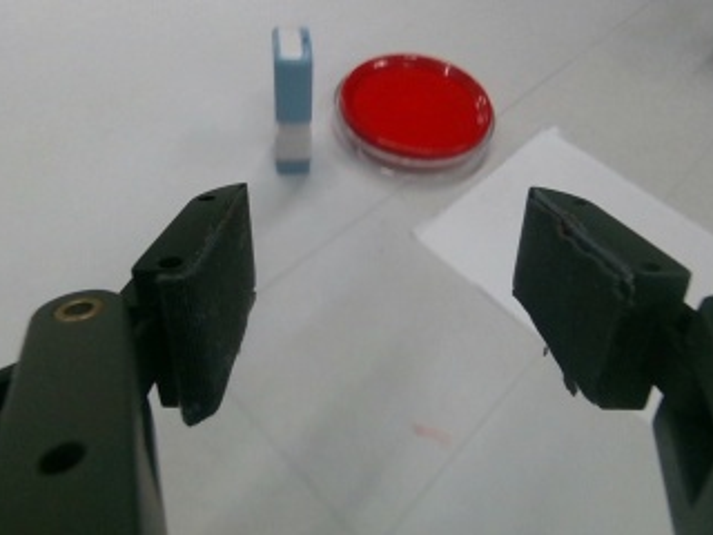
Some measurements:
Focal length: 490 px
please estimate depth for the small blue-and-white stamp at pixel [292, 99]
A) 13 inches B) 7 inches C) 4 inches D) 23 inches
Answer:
B) 7 inches
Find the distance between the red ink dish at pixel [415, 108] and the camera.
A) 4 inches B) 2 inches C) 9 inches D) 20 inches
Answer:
C) 9 inches
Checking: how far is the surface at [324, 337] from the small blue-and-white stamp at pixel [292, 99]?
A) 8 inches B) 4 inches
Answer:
B) 4 inches
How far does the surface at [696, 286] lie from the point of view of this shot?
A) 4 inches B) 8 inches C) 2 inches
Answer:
B) 8 inches
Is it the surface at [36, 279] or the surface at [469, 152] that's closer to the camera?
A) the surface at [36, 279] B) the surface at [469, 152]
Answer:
A) the surface at [36, 279]
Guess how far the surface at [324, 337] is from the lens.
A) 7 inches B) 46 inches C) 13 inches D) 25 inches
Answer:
A) 7 inches
